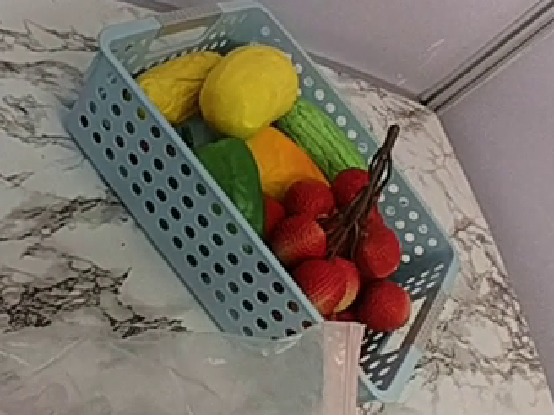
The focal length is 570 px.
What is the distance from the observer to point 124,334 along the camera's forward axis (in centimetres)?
33.4

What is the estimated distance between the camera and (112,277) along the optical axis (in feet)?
1.14

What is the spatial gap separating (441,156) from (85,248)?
59.0 centimetres

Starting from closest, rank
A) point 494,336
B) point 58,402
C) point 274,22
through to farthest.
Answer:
point 58,402, point 274,22, point 494,336

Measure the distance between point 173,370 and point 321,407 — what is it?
15.1 centimetres

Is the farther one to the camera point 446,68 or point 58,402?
point 446,68

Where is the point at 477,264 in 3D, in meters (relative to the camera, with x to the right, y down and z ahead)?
(0.261, 0.071, 0.711)

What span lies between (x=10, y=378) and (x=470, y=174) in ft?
2.51

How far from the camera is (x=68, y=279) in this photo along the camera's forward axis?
32.7cm

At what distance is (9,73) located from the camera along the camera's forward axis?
14.66 inches

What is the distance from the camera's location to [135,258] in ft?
1.21

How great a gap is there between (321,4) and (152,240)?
40.2 cm

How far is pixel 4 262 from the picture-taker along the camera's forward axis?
0.30 meters

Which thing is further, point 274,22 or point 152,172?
point 274,22

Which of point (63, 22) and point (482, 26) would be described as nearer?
point (63, 22)

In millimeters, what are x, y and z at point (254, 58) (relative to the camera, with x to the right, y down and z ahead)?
(-15, -111, 414)

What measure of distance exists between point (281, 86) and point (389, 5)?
1.137 ft

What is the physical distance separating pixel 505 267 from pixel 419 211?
15.77 inches

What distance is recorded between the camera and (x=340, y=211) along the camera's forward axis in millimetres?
416

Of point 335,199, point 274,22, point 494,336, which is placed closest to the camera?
point 335,199

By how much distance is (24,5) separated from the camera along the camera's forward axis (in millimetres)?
415

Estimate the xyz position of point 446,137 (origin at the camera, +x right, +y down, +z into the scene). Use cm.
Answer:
(28.0, -11.5, 90.9)

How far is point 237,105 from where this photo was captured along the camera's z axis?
15.14 inches
